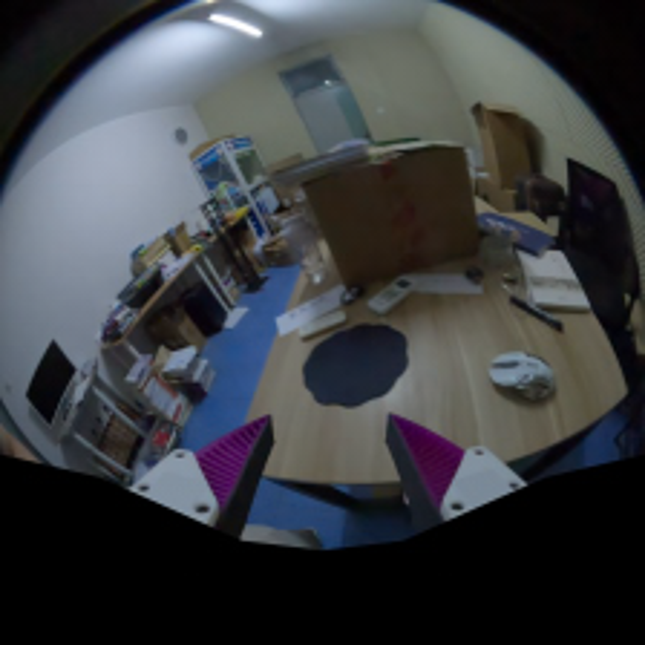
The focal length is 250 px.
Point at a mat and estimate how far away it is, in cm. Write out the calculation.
Position in the image: (358, 364)
Edges: (305, 386), (407, 345)
Size in the image = sqrt((407 - 305)**2 + (386 - 345)**2) = 110 px
Actual size ~ 21.6 cm
Distance = focal length * actual size / size in the image = 250 * 21.6 / 110 = 49.1 cm
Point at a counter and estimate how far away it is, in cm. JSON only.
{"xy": [433, 361], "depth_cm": 42.1}
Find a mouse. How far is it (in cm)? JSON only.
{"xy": [522, 372], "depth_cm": 28.6}
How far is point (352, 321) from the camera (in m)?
0.589
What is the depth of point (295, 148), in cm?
312.7
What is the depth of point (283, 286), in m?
2.469
